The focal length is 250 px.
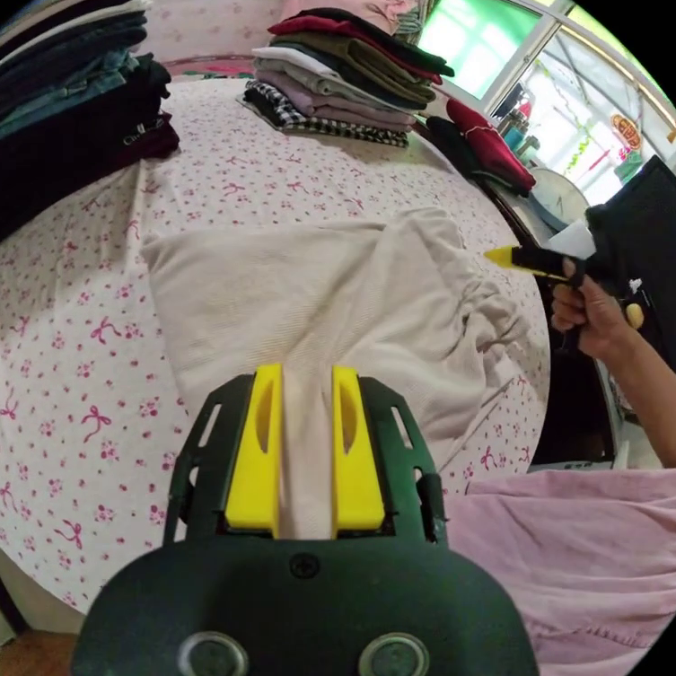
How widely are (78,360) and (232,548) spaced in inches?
9.99

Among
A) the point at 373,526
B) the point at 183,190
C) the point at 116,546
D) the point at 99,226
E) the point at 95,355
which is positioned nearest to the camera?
the point at 373,526

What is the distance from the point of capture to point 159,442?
163mm

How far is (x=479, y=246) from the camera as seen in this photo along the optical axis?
48.3 cm

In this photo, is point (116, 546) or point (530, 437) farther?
point (530, 437)

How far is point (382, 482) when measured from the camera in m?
0.068

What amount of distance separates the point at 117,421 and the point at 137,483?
0.057 m

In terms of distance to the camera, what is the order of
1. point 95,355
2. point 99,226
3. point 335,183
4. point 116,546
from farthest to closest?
point 335,183 > point 99,226 > point 95,355 > point 116,546

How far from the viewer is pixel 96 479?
126 mm

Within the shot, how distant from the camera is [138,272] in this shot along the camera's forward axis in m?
0.215

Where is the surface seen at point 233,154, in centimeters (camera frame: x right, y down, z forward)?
(-16.4, -32.0, 35.2)

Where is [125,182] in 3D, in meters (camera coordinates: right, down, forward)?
(-0.308, -0.253, 0.259)

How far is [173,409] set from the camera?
178 millimetres

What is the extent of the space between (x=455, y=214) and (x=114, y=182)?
644mm

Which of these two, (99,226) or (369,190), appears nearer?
(99,226)

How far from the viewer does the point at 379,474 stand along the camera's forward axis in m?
0.070

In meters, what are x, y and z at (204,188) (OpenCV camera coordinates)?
(-0.180, -0.220, 0.297)

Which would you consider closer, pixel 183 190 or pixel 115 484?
pixel 115 484

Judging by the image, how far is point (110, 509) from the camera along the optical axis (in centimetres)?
12.1

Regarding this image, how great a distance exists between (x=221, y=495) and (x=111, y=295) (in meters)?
0.260

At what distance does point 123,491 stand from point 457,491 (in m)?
0.337

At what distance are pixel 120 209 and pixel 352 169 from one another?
397mm

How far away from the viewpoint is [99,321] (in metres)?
0.180
